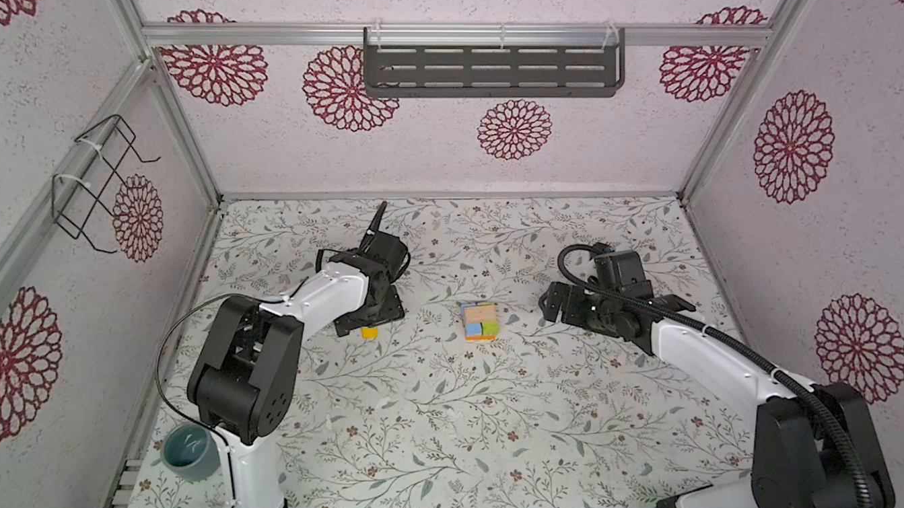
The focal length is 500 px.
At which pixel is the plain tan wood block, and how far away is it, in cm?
(484, 313), 96.9 cm
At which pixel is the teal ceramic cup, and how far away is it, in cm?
(188, 450), 83.9 cm
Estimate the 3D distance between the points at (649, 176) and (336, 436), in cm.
95.0
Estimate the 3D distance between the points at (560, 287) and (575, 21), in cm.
51.2
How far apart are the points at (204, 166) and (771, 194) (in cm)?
123.9
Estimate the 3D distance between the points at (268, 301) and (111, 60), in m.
0.651
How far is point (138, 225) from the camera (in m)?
0.975
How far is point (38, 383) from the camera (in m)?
0.726
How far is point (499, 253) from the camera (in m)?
1.130
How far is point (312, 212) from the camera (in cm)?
121.5
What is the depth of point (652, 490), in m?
0.815
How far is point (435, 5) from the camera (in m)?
0.924
